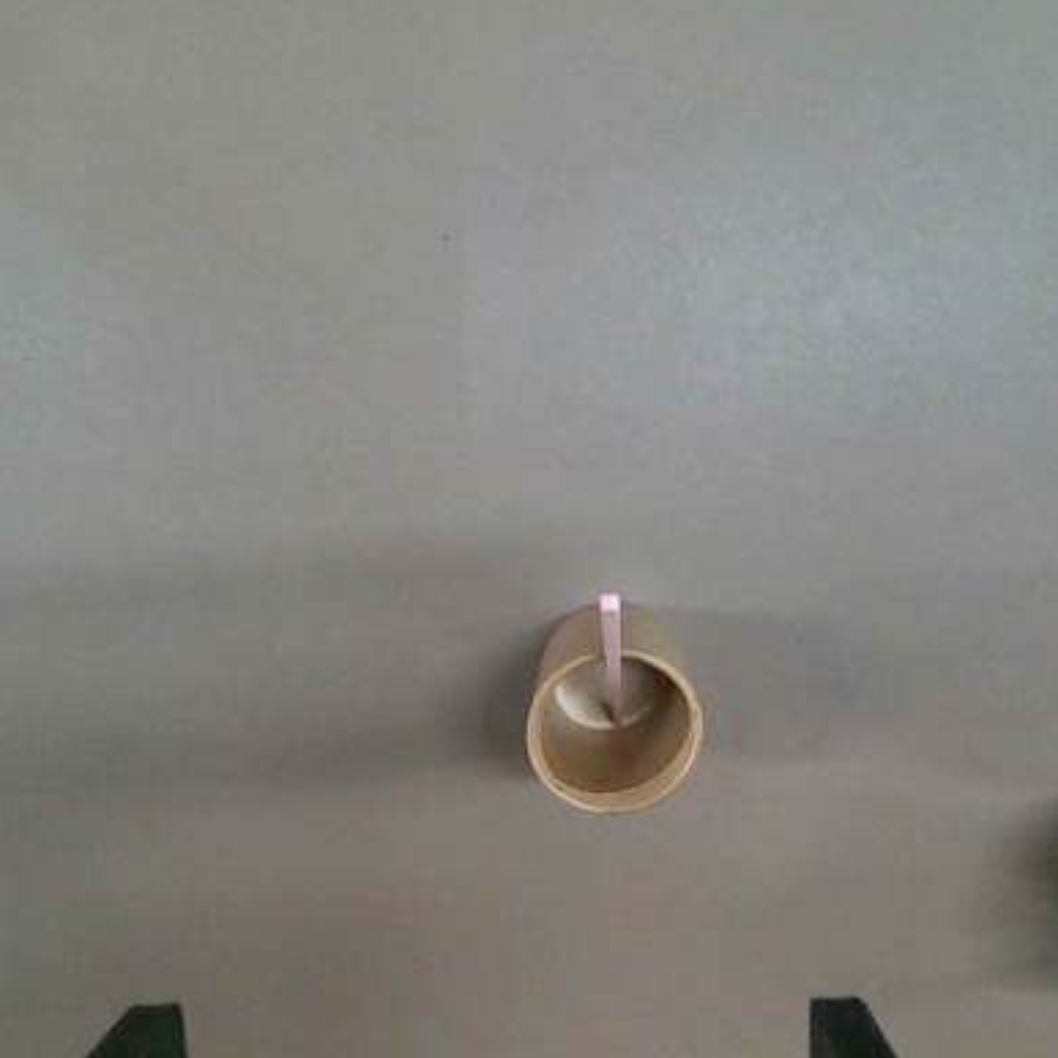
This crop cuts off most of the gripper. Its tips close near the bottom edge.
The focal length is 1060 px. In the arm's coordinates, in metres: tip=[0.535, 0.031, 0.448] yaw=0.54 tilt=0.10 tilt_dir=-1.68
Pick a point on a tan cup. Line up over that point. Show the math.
Tan cup: pixel (605, 766)
Going straight down, the gripper lands at: (593, 578)
Offset right in the picture: about 0.009 m
Offset up in the picture: about -0.094 m
Picture right, in the arm's axes = (cos(yaw), sin(yaw)) = (cos(0.54), sin(0.54)) = (0.858, 0.514)
Picture up, in the arm's axes = (-sin(yaw), cos(yaw)) = (-0.514, 0.858)
Move = offset right * picture right + offset up * picture up = 0.009 * (0.858, 0.514) + (-0.094) * (-0.514, 0.858) = (0.056, -0.076) m
Target = tip + move = (0.535, 0.031) + (0.056, -0.076) = (0.591, -0.045) m
Length of the move = sqrt(0.056^2 + (-0.076)^2) = 0.094 m
Lined up before moving (within 0.02 m)? 0.094 >= 0.02, so no
